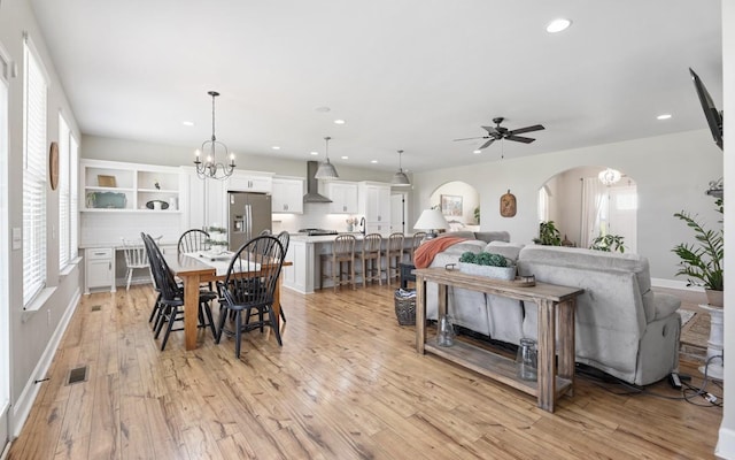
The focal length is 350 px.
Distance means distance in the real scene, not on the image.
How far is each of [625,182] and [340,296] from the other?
810 centimetres

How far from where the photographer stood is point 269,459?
1.70 meters

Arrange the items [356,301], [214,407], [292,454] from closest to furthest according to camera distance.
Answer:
[292,454] < [214,407] < [356,301]

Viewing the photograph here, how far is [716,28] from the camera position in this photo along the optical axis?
262 cm

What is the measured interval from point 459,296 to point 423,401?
1226 millimetres

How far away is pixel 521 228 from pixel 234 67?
272 inches

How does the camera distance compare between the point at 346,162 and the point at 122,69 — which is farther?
the point at 346,162

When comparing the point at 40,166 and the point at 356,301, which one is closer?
the point at 40,166

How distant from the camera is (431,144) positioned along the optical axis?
6664mm

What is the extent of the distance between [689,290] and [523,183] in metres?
3.48

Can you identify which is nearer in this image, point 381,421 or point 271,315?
point 381,421

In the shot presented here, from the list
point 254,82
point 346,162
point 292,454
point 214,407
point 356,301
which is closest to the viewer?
point 292,454

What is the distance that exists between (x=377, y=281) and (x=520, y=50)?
4.47 metres

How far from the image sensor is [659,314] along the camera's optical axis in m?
2.39

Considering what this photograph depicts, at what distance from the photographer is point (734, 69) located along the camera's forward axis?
5.48 feet

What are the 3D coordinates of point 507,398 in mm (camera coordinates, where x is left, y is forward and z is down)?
(-900, 2275, 1086)

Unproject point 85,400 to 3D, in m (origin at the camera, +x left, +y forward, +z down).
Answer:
(1.81, 2.26, 1.09)

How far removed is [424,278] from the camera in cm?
290

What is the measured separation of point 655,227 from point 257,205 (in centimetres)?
734

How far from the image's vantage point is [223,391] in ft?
7.79

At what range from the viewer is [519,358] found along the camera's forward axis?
7.84ft

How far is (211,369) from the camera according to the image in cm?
272

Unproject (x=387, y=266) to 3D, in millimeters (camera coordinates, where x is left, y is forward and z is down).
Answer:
(-356, 6238, 640)
